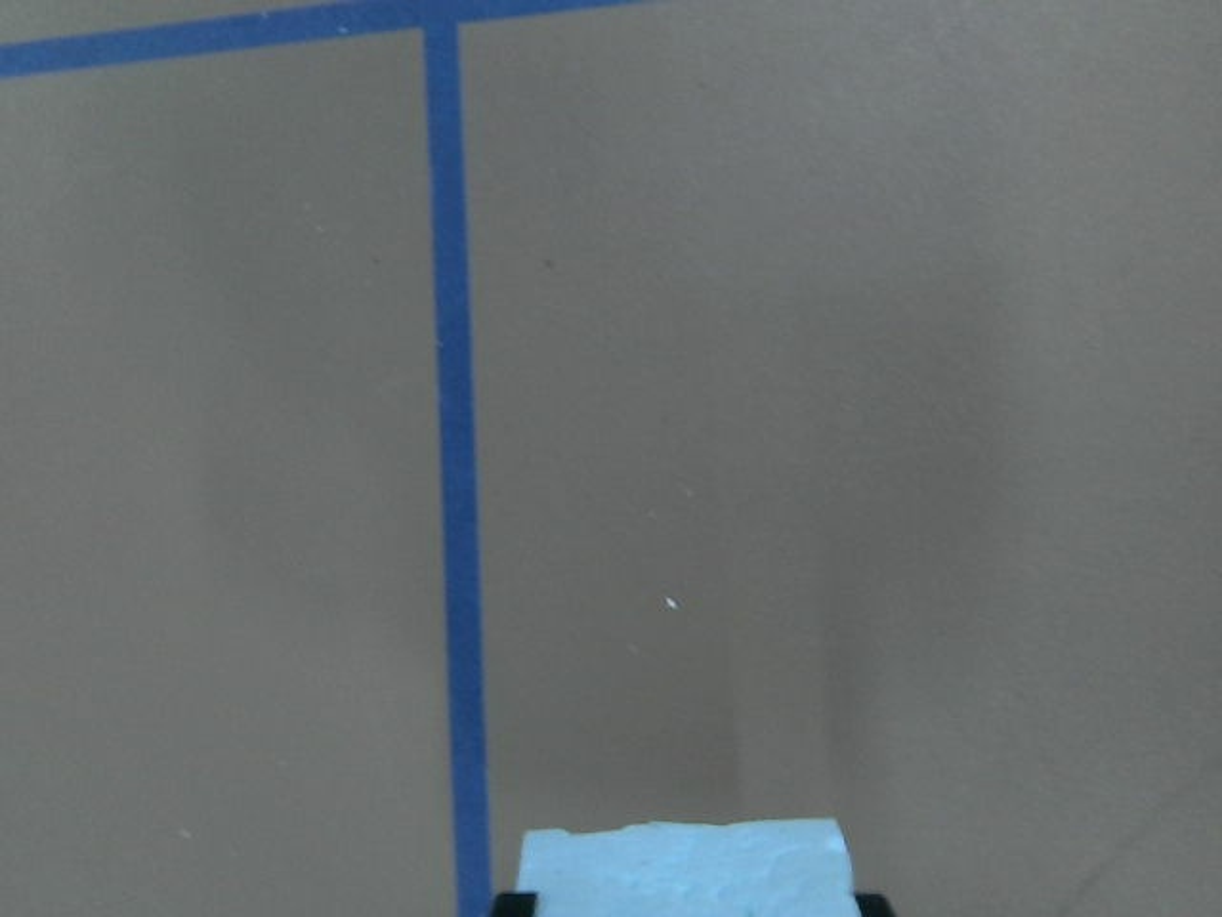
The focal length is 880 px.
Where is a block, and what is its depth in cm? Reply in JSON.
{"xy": [686, 872], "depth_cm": 15.8}
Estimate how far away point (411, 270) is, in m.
0.243
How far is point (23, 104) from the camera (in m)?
0.261
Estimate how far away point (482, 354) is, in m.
0.240
